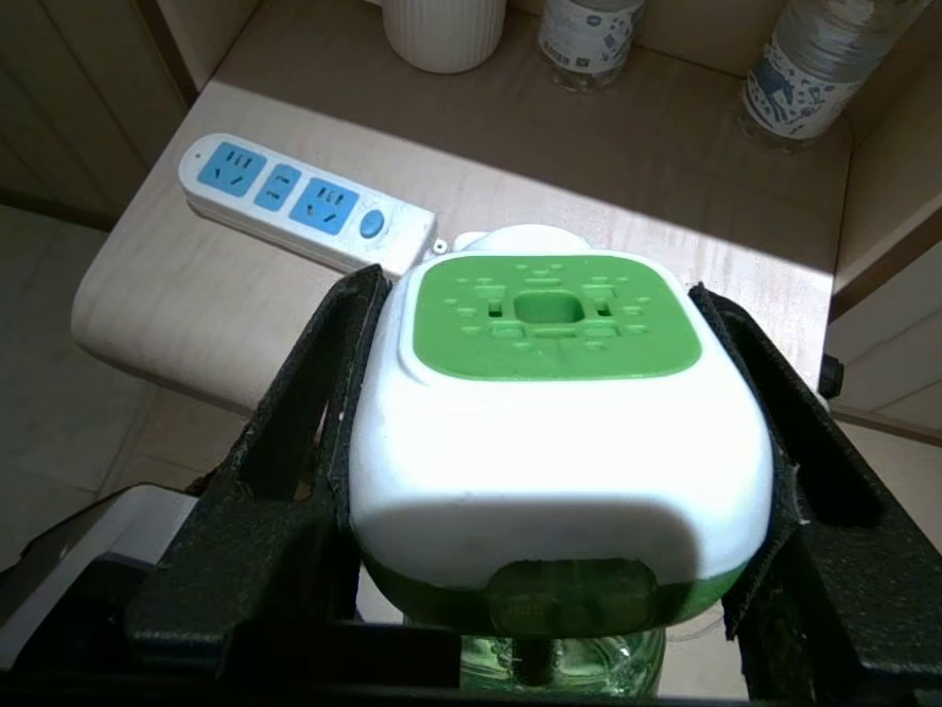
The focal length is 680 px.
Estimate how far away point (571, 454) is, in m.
0.073
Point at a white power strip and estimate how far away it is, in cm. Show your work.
Position in the image: (258, 190)
Edges: (293, 251), (324, 171)
Apparent span = √((324 - 293)² + (251 - 171)²) = 86 px
Real span ≈ 5.6 cm
Distance from the camera = focal length · real span / apparent span = 680 · 5.6 / 86 = 44.3 cm
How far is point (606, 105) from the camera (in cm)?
52.1
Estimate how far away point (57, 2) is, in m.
0.750
